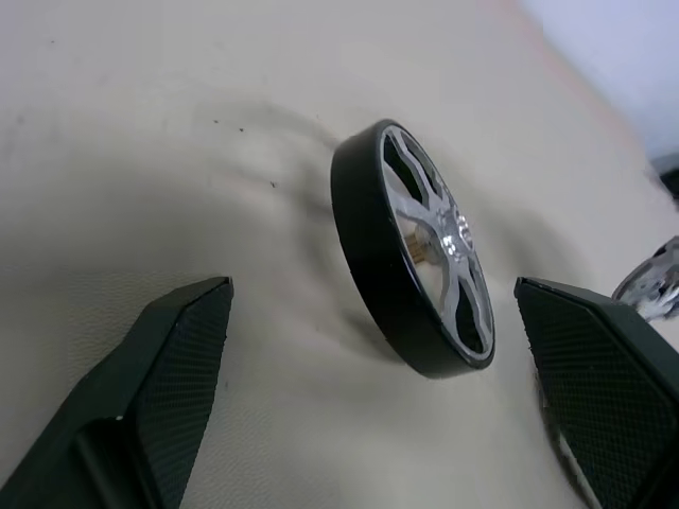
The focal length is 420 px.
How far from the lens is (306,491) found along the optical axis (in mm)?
97

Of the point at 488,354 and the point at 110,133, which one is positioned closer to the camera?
the point at 110,133

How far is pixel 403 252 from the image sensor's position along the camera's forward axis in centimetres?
9.8

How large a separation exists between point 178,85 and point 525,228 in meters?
0.210

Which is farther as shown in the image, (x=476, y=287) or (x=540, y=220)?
(x=540, y=220)

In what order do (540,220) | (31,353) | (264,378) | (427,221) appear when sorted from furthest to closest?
1. (540,220)
2. (427,221)
3. (264,378)
4. (31,353)

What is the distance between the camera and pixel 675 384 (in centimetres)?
5.8

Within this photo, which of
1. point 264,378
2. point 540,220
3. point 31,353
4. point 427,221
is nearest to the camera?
point 31,353

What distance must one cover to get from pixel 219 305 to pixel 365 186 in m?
0.046

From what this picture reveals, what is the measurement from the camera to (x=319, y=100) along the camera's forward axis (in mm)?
172

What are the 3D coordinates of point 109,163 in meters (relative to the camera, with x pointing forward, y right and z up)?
(0.105, -0.058, 0.023)

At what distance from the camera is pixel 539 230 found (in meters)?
0.268

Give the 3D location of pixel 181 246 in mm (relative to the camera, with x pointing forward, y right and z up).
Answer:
(106, -40, 2)

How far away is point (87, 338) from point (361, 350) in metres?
0.074

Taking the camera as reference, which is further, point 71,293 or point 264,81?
point 264,81

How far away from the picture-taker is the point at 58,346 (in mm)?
80

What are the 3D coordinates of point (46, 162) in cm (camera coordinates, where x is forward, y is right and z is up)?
(9.5, -6.8, 2.2)

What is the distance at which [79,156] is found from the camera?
0.101m

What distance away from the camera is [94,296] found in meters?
0.088

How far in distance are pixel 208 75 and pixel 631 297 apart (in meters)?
0.198

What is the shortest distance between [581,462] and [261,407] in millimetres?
68

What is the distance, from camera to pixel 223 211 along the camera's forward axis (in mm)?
119

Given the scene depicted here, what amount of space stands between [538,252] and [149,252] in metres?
0.225
